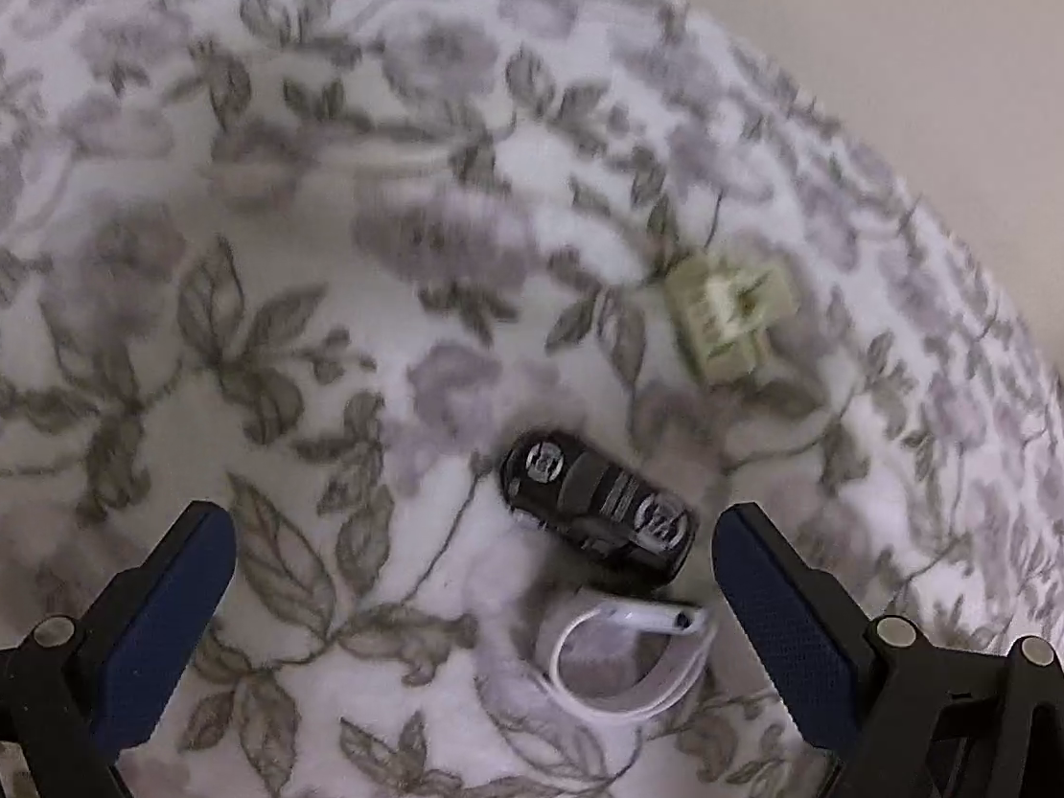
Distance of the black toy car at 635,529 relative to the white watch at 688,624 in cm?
Approx. 3.7 cm
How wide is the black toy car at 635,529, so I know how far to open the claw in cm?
Approx. 3.1 cm
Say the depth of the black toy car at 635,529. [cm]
Approx. 17.7 cm
